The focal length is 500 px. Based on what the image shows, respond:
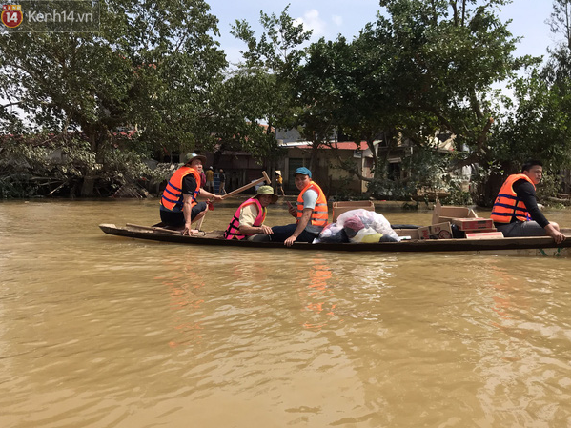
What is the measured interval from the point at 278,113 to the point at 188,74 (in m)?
4.21

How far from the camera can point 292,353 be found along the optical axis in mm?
2892

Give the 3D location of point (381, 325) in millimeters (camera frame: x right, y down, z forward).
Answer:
(659, 763, 3406)

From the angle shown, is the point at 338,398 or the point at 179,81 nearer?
the point at 338,398

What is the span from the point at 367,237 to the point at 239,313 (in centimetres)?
323

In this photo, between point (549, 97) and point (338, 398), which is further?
point (549, 97)

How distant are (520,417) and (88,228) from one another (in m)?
9.30

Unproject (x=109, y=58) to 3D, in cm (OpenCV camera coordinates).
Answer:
(-607, -535, 1745)

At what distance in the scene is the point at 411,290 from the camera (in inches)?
177

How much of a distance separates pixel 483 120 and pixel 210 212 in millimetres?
9172

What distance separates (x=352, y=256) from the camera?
21.0ft

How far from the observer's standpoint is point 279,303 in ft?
13.2

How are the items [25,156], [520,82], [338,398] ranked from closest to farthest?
[338,398], [520,82], [25,156]

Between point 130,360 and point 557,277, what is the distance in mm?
4307

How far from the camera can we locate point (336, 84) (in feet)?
52.4

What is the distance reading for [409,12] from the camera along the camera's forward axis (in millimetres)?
15396

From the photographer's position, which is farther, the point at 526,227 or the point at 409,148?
the point at 409,148

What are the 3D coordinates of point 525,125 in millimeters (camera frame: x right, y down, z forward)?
(7606, -2806, 15790)

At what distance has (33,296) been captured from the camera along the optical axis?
13.8ft

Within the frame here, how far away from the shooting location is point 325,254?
21.5 feet

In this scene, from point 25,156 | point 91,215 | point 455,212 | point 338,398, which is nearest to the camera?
point 338,398

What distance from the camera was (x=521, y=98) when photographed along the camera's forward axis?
15.7m

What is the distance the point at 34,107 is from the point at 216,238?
49.3 ft
